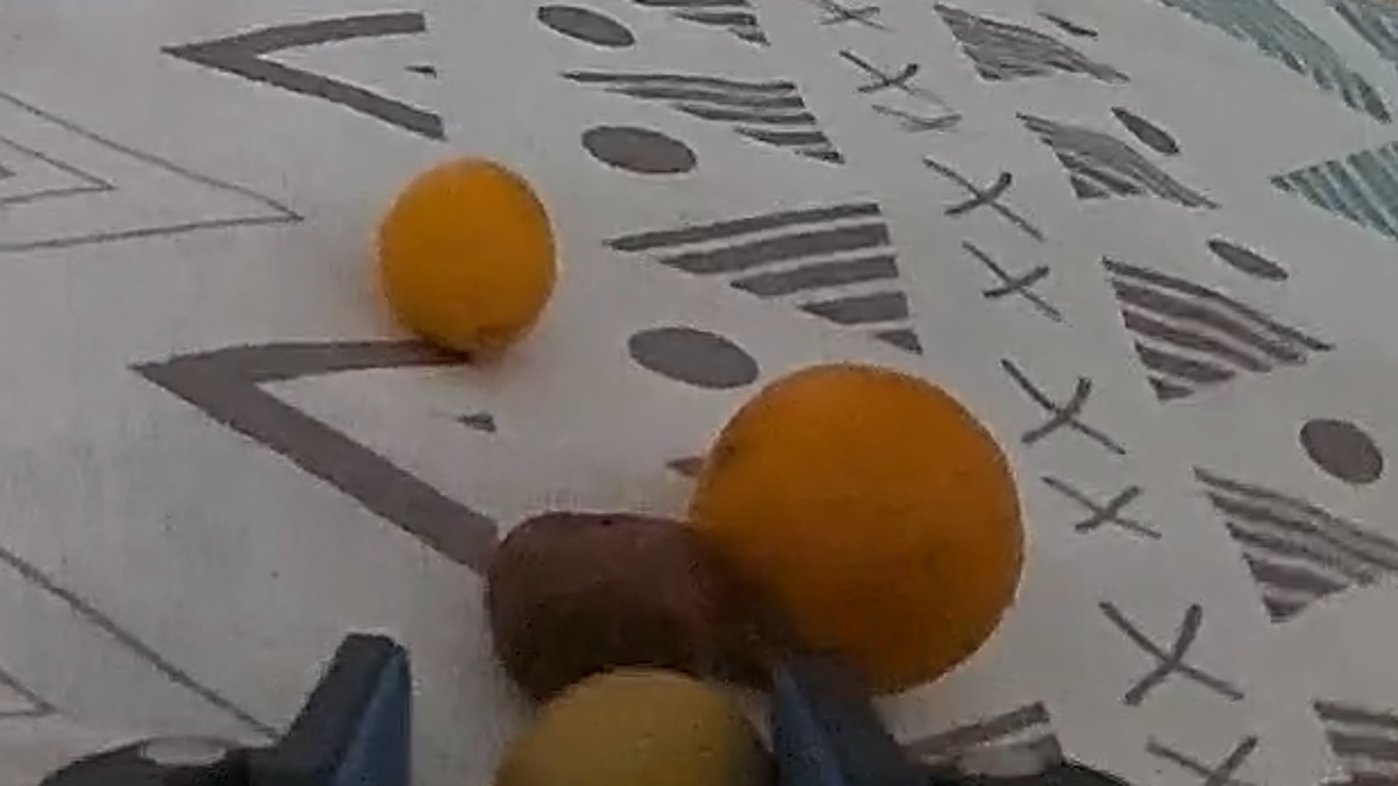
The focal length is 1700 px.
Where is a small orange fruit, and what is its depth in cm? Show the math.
Pixel: (849, 498)
Edges: (760, 391), (984, 639)
Apparent size = √((984 − 760)² + (639 − 391)²) = 334 px
Physical size ≈ 3.8 cm
Distance = focal length × physical size ÷ apparent size = 1700 × 3.8 ÷ 334 = 19.3 cm
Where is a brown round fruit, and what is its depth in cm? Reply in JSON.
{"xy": [635, 784], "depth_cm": 14.4}
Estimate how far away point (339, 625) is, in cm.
17.8
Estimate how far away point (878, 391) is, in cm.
18.8
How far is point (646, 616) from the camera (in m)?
0.173
